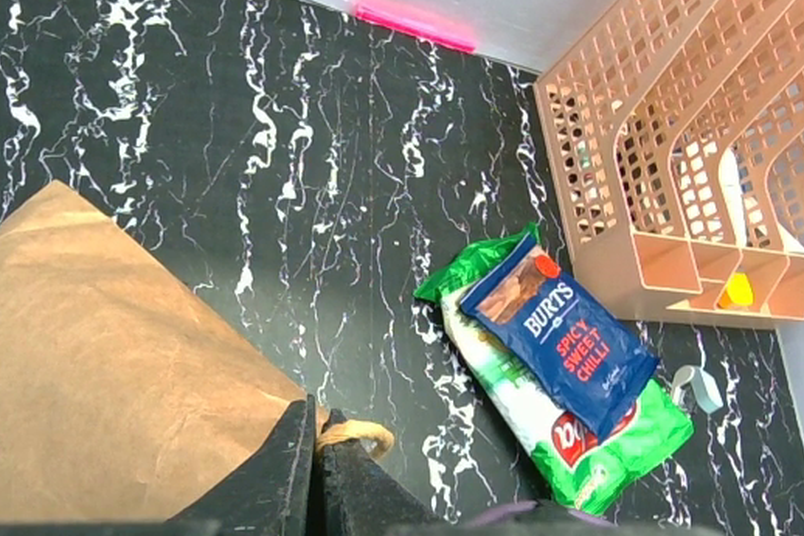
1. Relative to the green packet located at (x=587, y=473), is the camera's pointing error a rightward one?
no
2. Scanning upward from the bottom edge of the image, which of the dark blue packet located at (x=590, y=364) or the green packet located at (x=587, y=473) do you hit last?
the dark blue packet
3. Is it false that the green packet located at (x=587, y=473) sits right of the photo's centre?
no
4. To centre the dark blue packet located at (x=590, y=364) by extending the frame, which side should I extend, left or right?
right
